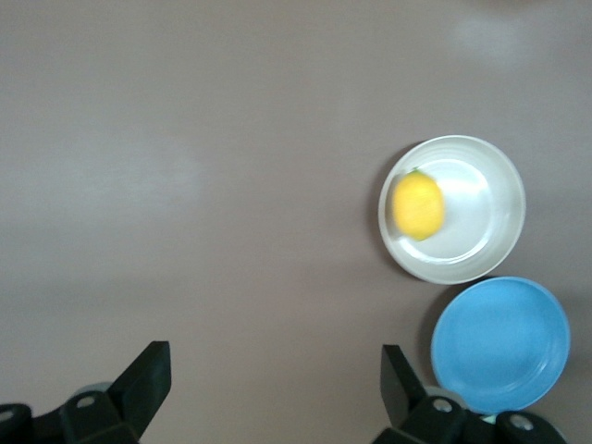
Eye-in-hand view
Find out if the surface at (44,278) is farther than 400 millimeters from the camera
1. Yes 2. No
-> 1
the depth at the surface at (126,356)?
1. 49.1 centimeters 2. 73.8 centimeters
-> 1
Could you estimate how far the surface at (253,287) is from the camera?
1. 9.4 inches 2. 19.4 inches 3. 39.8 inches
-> 2
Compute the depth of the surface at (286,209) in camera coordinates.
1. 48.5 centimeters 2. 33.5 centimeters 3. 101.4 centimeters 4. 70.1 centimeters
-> 1
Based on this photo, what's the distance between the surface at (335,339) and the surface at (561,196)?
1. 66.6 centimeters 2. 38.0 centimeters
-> 2
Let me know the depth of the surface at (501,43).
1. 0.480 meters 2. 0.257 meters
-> 1
